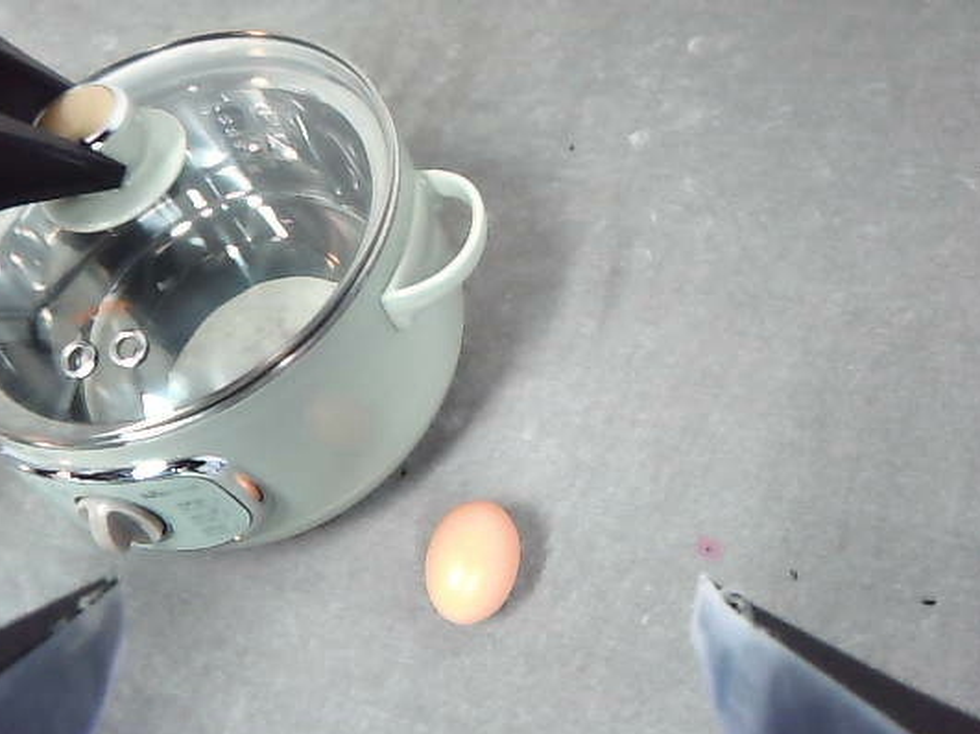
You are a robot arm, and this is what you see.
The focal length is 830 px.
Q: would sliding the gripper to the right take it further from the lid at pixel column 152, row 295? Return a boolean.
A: true
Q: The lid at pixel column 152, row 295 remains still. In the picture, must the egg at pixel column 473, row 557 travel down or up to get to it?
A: up
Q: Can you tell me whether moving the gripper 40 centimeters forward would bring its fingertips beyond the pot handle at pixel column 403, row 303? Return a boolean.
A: true
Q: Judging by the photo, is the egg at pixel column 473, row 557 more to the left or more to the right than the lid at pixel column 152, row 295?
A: right
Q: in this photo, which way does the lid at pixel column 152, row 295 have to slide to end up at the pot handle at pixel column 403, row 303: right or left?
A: right
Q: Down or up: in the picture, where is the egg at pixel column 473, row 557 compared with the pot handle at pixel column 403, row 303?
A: down
